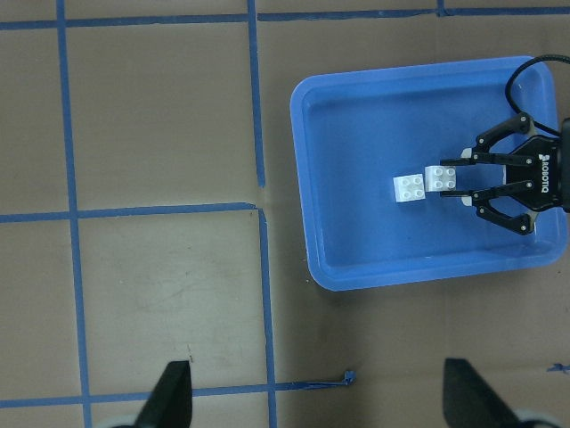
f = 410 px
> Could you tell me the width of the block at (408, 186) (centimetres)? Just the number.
3.6
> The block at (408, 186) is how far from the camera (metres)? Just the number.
0.521
